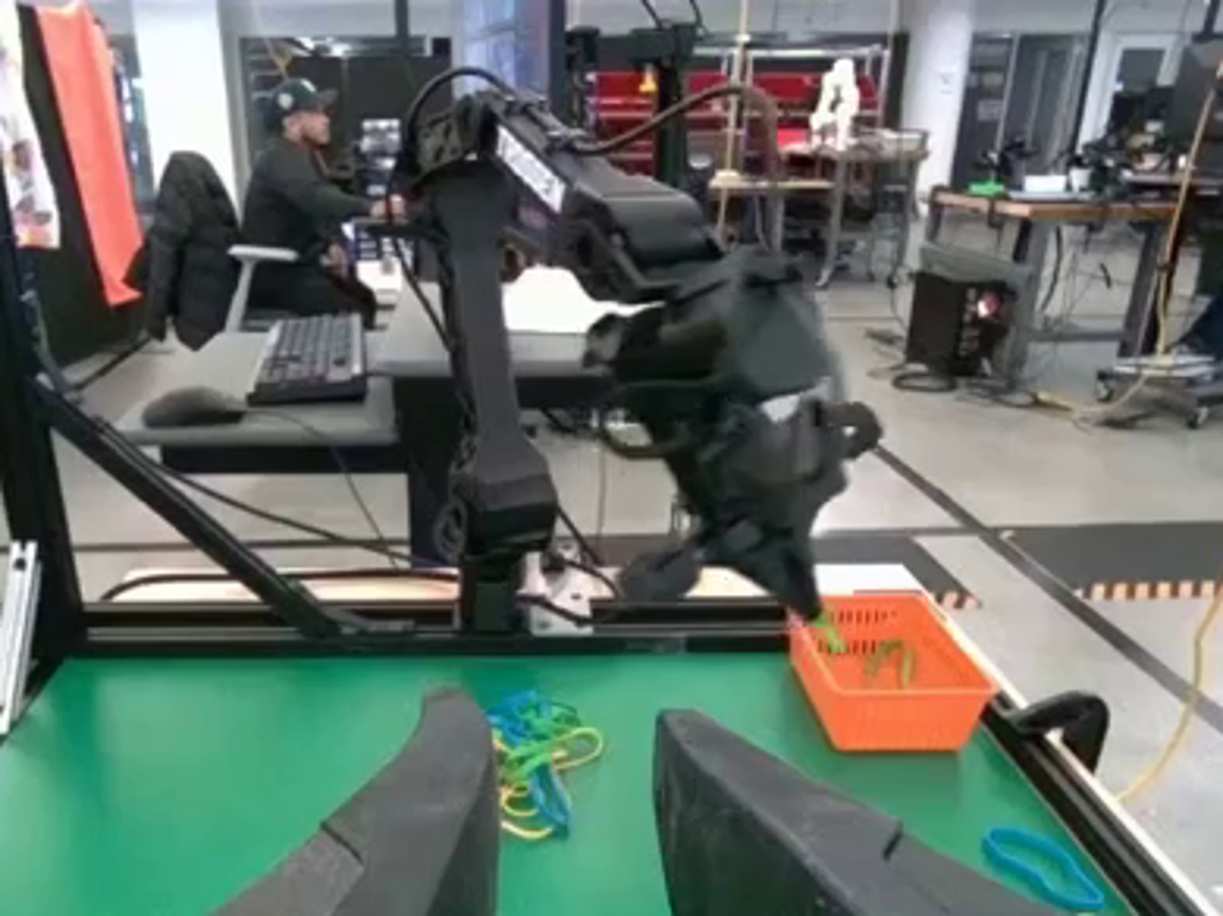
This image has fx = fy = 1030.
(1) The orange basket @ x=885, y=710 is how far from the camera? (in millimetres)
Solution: 690
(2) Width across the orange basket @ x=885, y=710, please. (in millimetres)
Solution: 127
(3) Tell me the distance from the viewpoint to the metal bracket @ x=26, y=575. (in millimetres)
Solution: 779
